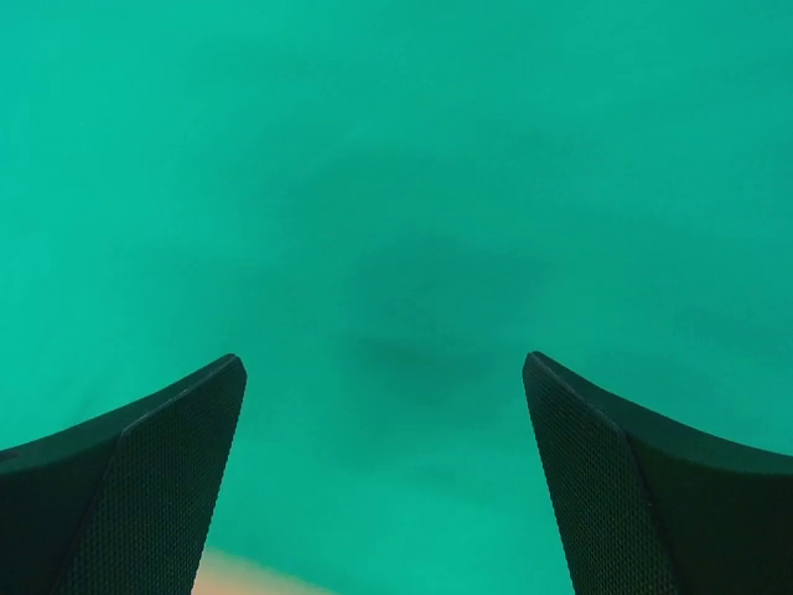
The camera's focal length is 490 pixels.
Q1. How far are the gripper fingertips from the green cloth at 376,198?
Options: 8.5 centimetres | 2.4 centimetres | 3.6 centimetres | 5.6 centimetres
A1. 8.5 centimetres

